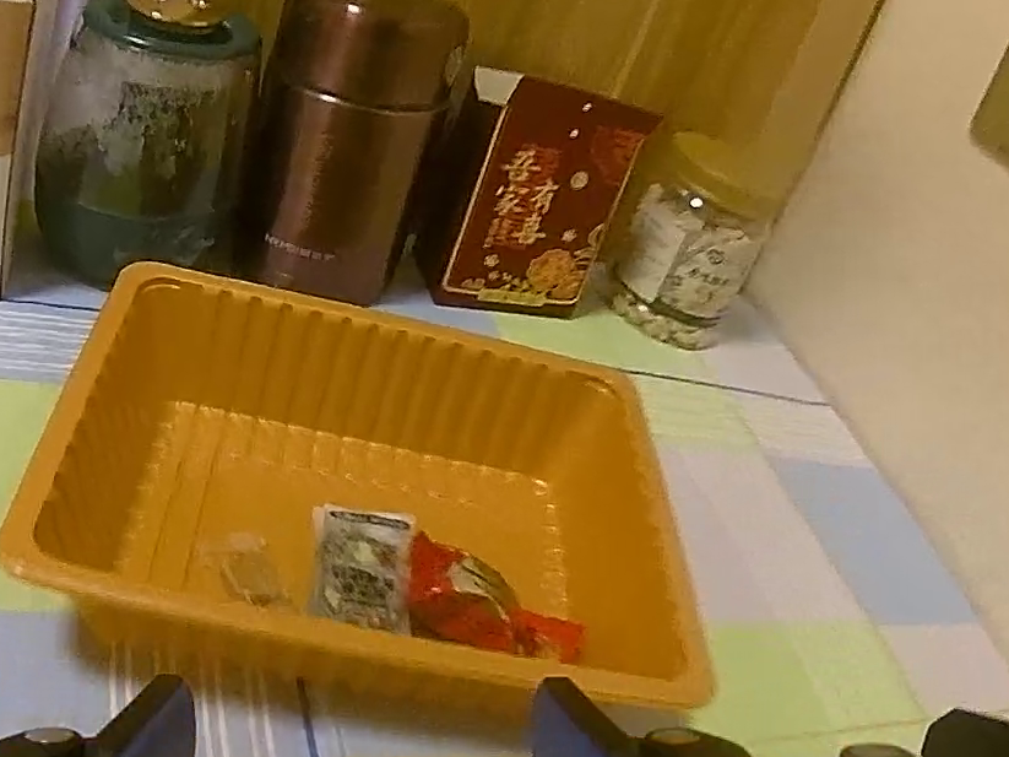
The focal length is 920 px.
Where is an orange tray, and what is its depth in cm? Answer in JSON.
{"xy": [217, 407], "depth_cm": 47.8}
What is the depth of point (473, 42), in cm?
57.8
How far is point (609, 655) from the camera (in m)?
0.39
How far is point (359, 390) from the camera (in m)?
0.48
